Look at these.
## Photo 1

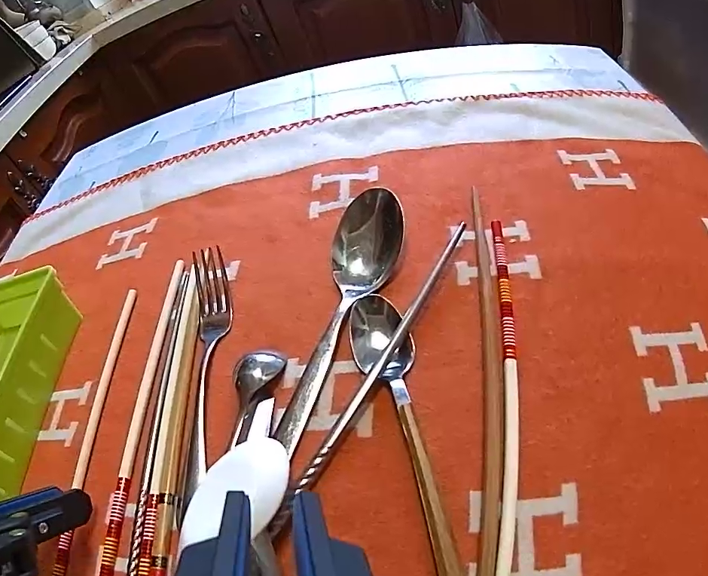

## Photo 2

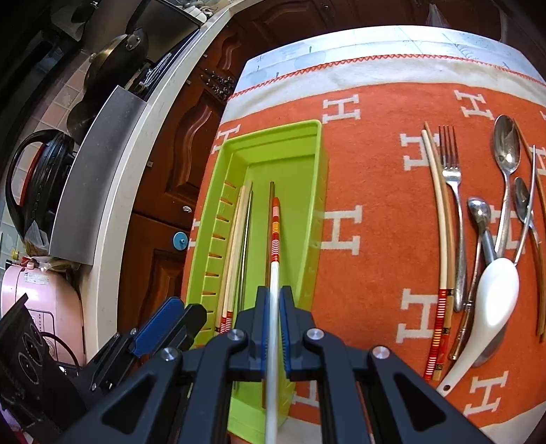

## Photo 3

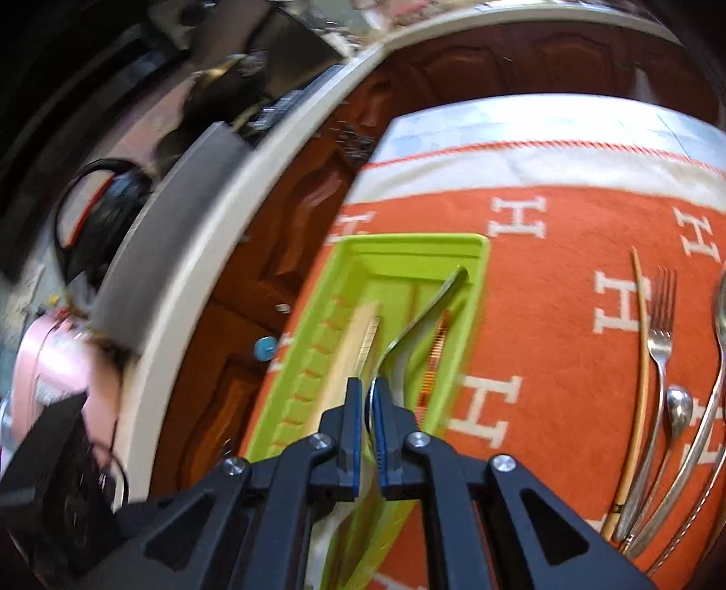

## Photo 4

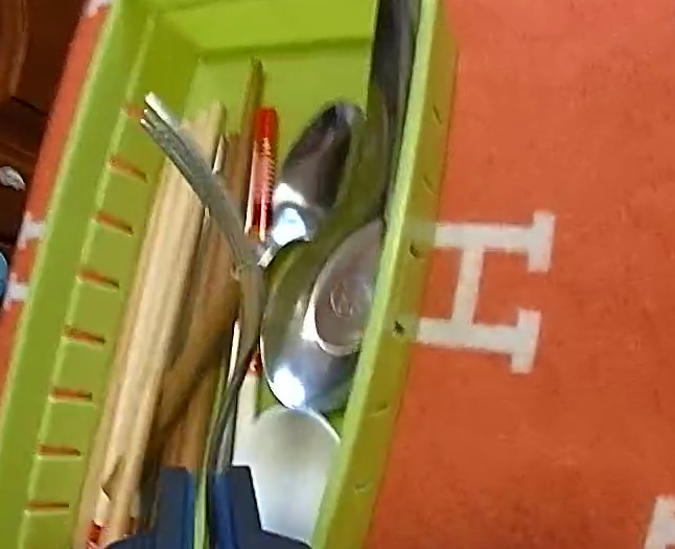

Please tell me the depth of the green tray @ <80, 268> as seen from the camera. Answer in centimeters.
19.9 cm
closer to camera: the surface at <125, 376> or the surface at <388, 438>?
The surface at <388, 438>
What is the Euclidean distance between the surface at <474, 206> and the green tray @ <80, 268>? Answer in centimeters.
12.7 cm
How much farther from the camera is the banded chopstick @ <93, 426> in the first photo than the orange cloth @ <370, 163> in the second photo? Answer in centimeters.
3.3 cm
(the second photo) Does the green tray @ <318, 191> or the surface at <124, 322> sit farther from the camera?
The surface at <124, 322>
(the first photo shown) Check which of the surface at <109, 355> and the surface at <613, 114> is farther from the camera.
The surface at <613, 114>
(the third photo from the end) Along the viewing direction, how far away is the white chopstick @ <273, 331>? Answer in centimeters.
10.4 cm
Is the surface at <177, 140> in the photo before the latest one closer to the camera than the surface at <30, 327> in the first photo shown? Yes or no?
No
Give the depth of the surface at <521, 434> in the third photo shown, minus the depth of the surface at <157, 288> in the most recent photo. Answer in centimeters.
-8.4 cm
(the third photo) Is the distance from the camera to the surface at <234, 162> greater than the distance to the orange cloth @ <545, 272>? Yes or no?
Yes
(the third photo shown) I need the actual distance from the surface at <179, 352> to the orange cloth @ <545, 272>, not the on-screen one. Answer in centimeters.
36.3 cm
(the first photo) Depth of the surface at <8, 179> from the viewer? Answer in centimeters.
53.8 cm
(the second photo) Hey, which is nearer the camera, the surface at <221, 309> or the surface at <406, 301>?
The surface at <406, 301>
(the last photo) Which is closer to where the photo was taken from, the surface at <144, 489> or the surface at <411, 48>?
The surface at <411, 48>
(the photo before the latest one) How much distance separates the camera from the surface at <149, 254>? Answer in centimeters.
27.1 cm
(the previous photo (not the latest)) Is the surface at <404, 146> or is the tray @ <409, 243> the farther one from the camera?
The surface at <404, 146>
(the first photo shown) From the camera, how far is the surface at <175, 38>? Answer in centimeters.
80.8 cm
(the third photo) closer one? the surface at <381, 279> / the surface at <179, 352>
The surface at <381, 279>
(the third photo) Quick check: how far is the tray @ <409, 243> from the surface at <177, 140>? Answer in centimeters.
87.1 cm
